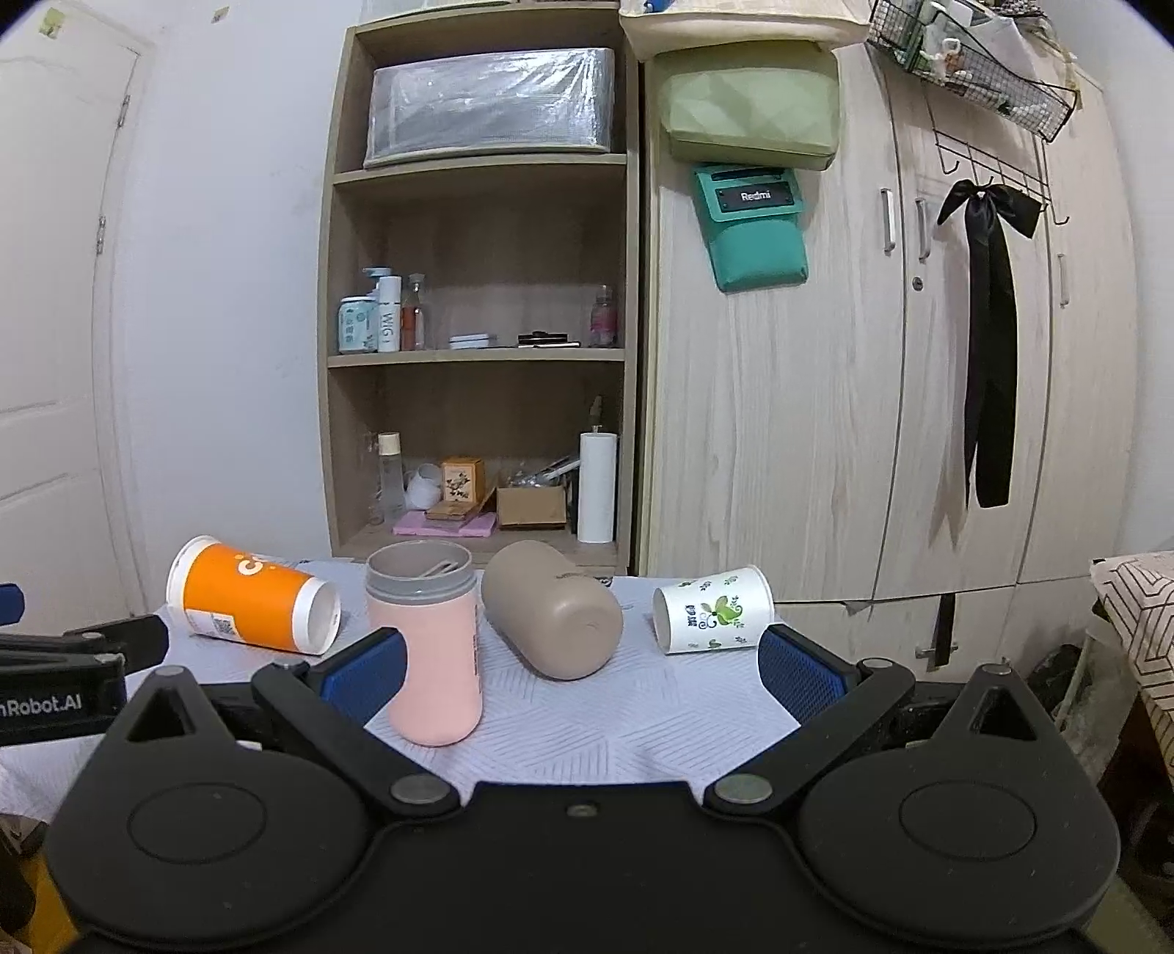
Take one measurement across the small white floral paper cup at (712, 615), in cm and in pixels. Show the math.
Real size ≈ 5.9 cm
Edge pixels: (705, 577), (720, 651)
Apparent size = sqrt((720 - 705)^2 + (651 - 577)^2) = 76 px
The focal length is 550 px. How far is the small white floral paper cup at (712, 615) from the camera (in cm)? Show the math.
Depth = focal length * real size / apparent size = 550 * 5.9 / 76 = 42.7 cm
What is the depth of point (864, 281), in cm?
66.7
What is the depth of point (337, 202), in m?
0.722
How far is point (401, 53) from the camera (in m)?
0.681
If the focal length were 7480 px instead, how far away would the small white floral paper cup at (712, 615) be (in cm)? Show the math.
Depth = focal length * real size / apparent size = 7480 * 5.9 / 76 = 580.7 cm
